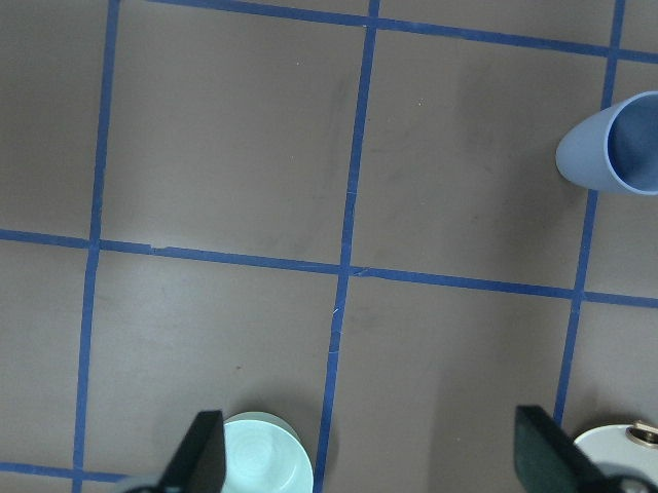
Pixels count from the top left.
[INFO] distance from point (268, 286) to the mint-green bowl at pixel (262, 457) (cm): 17.7
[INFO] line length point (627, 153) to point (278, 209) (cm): 33.2
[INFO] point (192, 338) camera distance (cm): 47.9
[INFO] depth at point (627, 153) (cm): 44.3
